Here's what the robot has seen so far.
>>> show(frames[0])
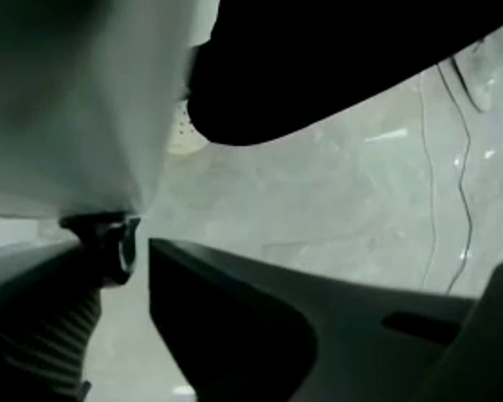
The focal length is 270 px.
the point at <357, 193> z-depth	33 in
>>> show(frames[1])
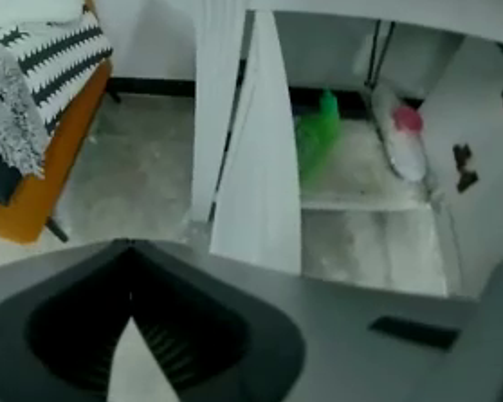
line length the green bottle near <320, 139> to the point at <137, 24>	25 in
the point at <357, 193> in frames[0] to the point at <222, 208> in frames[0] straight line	16 in
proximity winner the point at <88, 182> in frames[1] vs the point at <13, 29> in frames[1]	The point at <13, 29> in frames[1]
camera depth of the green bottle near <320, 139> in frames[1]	22 in
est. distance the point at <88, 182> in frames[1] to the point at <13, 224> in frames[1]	15 in
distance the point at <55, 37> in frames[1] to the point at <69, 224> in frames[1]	23 in
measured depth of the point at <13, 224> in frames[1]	18 in
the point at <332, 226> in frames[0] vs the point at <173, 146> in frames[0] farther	The point at <332, 226> in frames[0]
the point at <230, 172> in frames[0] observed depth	28 in
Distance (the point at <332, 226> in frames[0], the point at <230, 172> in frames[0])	13 in
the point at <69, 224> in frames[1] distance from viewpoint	29 in
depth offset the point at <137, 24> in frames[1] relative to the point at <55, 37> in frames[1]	11 in
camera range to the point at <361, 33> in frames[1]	30 in
